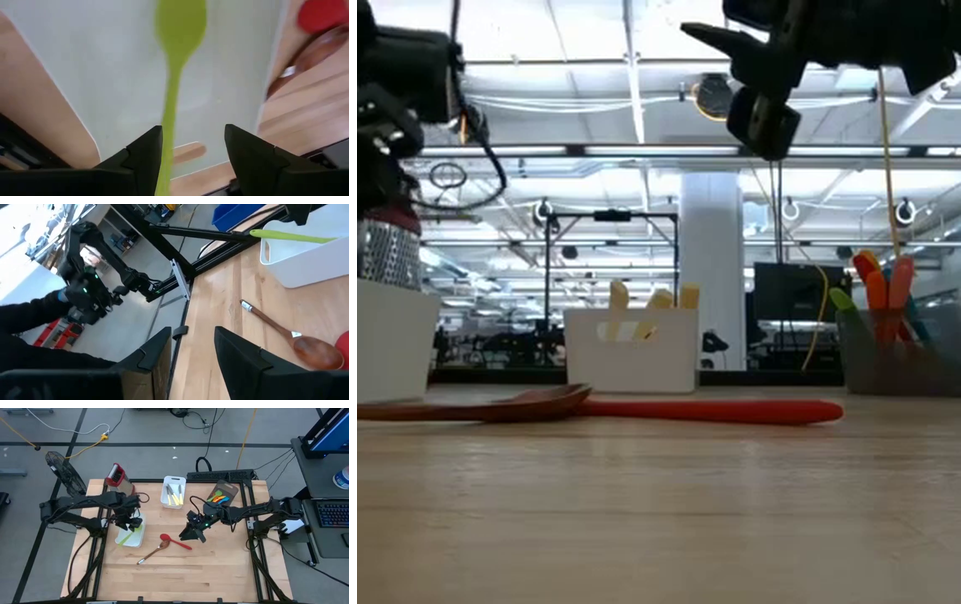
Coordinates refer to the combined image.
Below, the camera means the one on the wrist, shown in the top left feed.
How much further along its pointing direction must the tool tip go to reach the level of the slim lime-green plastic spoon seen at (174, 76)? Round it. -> Roughly 0.10 metres.
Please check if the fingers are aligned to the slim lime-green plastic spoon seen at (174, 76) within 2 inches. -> yep
